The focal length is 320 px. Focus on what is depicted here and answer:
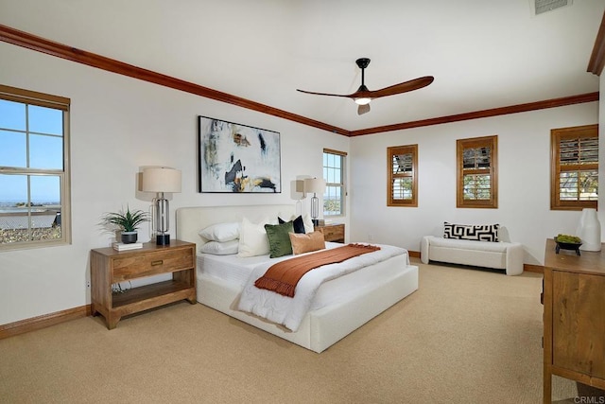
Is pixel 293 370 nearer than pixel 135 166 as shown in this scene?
Yes

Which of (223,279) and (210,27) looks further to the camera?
(223,279)

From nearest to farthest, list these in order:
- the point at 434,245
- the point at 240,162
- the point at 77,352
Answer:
the point at 77,352 → the point at 240,162 → the point at 434,245

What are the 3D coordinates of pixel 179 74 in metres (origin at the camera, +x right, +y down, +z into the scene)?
(-1.44, -1.49, 3.67)

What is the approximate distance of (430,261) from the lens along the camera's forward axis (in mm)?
5711

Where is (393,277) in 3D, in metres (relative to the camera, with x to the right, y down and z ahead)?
(1.03, 0.85, 3.56)

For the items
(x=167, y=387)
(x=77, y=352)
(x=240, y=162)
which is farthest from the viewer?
(x=240, y=162)

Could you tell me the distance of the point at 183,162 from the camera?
13.1ft

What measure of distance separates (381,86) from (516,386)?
3.34 meters

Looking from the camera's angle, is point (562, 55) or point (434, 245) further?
point (434, 245)

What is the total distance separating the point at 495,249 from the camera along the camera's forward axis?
4922mm

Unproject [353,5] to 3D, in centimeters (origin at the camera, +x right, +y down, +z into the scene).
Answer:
(38, -146, 234)

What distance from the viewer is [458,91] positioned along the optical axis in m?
4.29

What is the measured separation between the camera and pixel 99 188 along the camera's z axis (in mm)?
3270

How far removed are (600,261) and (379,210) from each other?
4.68 metres

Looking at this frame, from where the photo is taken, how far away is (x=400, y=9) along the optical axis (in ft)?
7.82

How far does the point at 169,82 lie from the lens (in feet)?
12.4

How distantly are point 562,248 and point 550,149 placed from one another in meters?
3.46

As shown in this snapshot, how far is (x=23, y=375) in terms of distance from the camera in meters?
2.18

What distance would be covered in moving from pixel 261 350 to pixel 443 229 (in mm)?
4458

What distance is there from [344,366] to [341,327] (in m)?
0.42

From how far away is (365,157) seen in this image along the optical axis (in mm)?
6809

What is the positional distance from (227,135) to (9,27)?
7.64 feet
